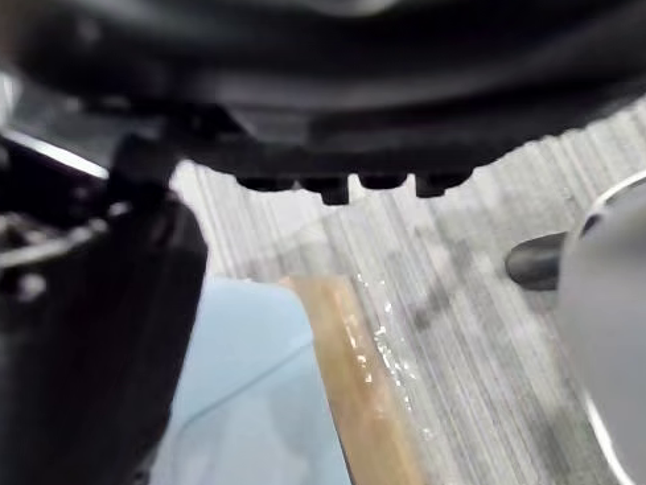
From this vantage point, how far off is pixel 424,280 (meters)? About 0.625 meters.
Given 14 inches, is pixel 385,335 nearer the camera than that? No.
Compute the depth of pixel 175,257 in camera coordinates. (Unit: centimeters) About 6.1 centimeters.
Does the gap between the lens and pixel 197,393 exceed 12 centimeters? Yes.
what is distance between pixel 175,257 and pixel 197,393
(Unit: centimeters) About 24.2 centimeters.
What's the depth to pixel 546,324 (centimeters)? About 56.1 centimeters.
